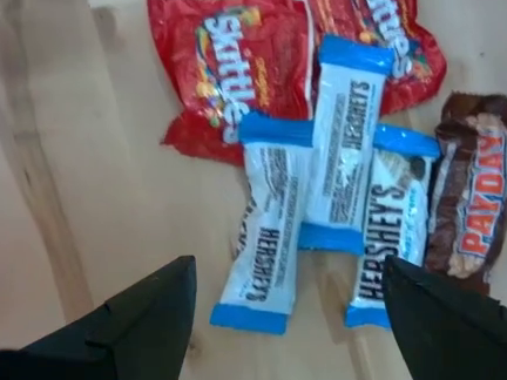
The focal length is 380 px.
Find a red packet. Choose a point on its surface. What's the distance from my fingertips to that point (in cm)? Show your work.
Where the fingertips would meet: pixel (292, 273), depth ≈ 11.0 cm
Red packet: pixel (234, 39), depth ≈ 15.9 cm
Ahead = object depth − fingertip depth = 15.9 − 11.0 = 4.9 cm
Right of the fingertips ≈ -2.0 cm
Down from the fingertips ≈ -8.9 cm
Total distance = √(ahead² + right² + down²) = √(4.9² + (-2.0)² + (-8.9)²) = 10.4 cm
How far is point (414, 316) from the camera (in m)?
0.089
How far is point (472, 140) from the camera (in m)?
0.169
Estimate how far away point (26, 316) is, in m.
0.160
